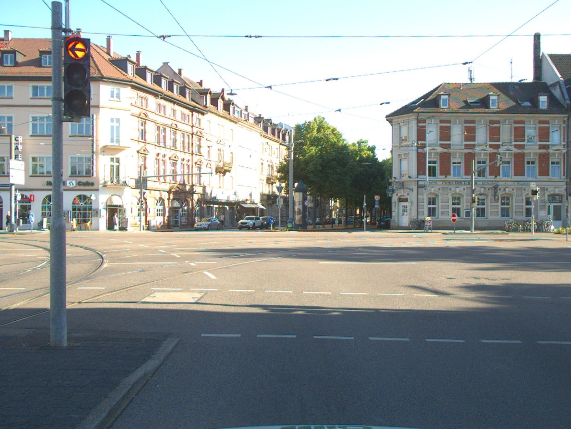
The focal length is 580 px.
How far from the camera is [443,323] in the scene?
803 centimetres

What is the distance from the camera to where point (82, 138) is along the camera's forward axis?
57.5 m

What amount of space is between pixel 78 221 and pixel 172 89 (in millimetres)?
21789

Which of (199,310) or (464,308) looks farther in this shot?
(464,308)

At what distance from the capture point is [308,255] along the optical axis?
63.6 feet

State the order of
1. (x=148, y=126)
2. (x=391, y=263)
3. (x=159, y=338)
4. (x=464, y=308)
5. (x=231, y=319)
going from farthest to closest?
(x=148, y=126)
(x=391, y=263)
(x=464, y=308)
(x=231, y=319)
(x=159, y=338)

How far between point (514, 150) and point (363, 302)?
52935 mm

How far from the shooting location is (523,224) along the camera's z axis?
5245 centimetres

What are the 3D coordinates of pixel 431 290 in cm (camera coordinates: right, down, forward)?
(289, 143, 1136)

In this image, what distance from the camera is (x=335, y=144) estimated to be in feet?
229

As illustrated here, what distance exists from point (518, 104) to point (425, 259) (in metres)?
46.3

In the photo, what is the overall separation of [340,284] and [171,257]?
7.61 metres

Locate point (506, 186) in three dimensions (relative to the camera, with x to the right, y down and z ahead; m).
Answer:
(22.26, -2.68, 57.54)

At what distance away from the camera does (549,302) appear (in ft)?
32.9

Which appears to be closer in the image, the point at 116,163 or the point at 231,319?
the point at 231,319

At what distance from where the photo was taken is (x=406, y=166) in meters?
58.7

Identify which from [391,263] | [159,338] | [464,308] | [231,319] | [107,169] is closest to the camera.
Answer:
[159,338]

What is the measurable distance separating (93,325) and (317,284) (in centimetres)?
538

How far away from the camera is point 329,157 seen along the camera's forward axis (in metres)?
67.8

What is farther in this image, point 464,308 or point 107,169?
point 107,169

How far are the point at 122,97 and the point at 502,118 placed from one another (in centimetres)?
3842

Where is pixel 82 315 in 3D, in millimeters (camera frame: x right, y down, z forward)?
(-2781, 1320, 7976)

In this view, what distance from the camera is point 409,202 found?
189 ft
